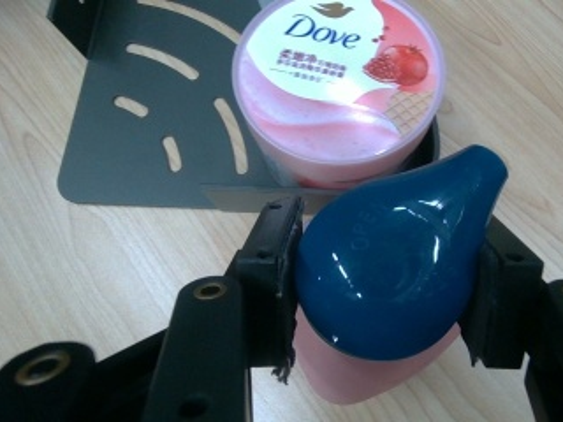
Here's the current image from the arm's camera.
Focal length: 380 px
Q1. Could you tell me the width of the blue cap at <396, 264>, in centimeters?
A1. Around 4.4 centimeters across.

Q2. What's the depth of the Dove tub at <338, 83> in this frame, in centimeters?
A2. Close to 16.9 centimeters.

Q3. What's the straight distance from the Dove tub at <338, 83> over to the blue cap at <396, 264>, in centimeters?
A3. roughly 11.2 centimeters

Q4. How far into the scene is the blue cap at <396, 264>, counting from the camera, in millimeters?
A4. About 81 millimeters from the camera.

